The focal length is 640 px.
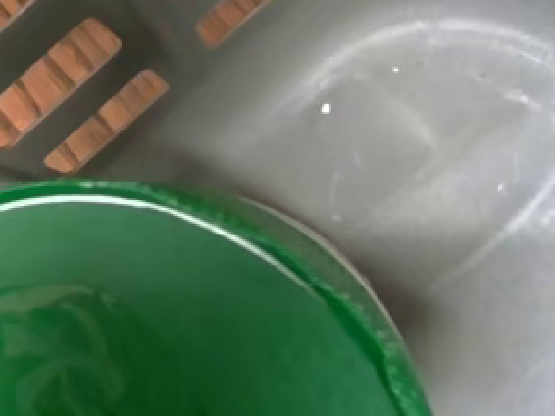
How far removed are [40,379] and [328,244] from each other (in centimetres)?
7.9

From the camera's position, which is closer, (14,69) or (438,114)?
(14,69)

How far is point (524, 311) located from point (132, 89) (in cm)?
8.7

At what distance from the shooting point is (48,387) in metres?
0.063

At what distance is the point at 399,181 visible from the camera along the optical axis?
0.134 meters

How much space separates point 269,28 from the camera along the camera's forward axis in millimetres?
124

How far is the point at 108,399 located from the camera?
0.064 m

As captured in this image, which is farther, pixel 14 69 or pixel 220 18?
pixel 220 18

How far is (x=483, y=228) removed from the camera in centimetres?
13.2

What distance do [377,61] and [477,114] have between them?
0.073 feet

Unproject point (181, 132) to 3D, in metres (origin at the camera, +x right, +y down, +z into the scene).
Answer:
(-0.020, -0.016, 0.131)

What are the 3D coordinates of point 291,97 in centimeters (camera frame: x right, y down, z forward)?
(0.2, -2.3, 13.4)

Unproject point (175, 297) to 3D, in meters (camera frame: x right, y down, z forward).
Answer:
(-0.011, 0.009, 0.065)

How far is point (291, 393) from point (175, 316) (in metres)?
0.014

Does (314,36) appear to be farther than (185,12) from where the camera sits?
Yes

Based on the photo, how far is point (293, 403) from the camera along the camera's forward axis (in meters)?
0.065

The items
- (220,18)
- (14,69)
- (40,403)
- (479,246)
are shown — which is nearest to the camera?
(40,403)

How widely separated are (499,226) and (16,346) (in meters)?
0.099

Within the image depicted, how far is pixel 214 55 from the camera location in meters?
0.120

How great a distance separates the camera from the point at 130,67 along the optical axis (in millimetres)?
104

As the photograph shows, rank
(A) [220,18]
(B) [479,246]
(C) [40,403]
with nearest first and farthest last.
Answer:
(C) [40,403], (A) [220,18], (B) [479,246]

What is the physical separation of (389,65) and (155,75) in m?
0.049

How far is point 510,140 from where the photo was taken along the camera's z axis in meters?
0.131
